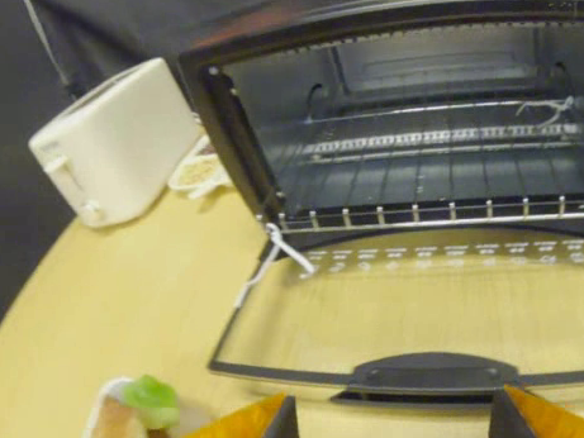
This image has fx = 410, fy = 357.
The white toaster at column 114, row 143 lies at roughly 0.42 m from the camera.
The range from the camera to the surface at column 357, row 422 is 0.21 m.
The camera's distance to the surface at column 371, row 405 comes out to 0.21 m.
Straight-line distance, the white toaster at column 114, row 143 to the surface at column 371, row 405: 0.39 m.
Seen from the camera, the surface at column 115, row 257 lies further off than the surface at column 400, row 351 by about 0.21 m.
